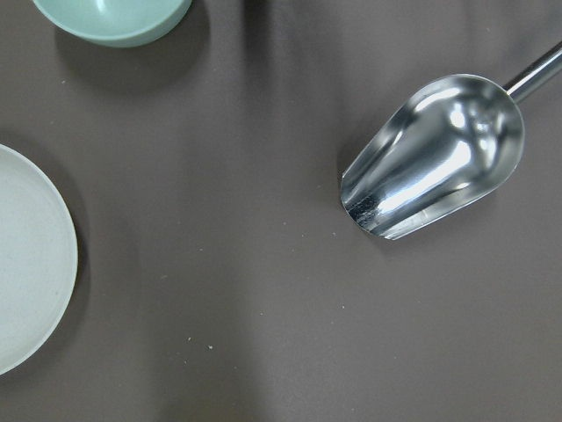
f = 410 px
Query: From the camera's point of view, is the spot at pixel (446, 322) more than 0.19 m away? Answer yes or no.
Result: Yes
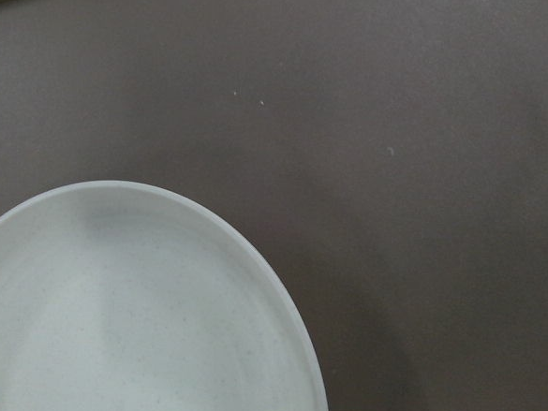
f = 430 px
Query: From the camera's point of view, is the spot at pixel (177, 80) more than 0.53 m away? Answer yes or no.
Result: No
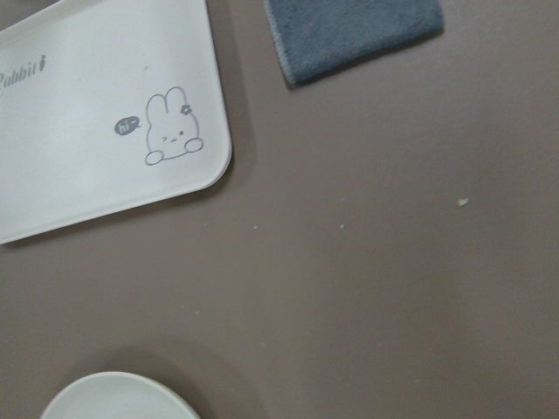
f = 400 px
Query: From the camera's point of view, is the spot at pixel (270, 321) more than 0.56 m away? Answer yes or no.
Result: No
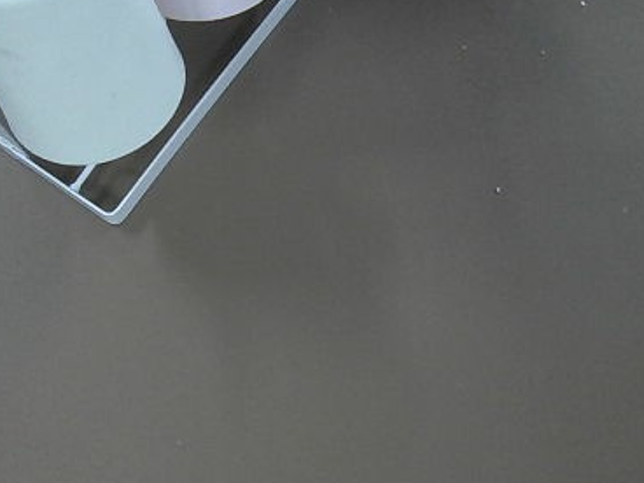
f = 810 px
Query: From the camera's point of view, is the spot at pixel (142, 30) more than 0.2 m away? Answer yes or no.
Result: Yes
